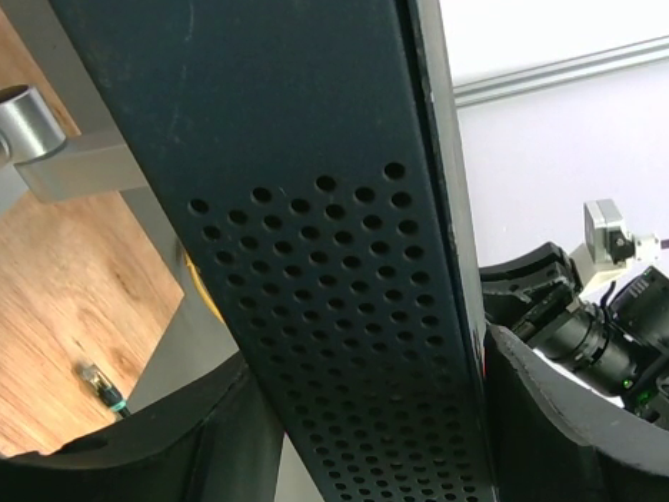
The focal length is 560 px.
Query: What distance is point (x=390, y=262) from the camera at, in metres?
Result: Approx. 0.091 metres
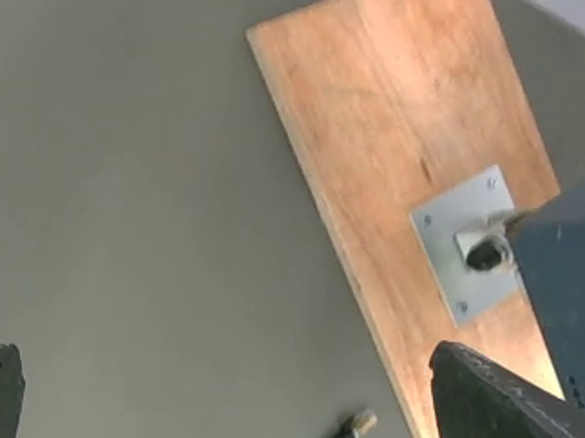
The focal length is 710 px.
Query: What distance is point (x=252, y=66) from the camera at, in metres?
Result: Approx. 0.521 metres
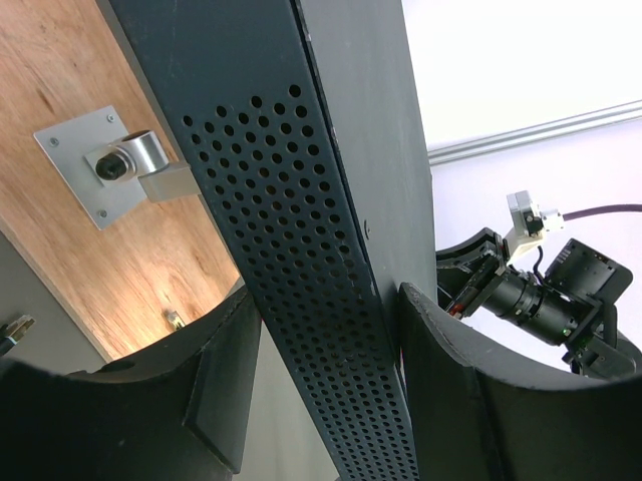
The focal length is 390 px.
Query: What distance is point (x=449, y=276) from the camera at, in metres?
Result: Approx. 0.461 metres
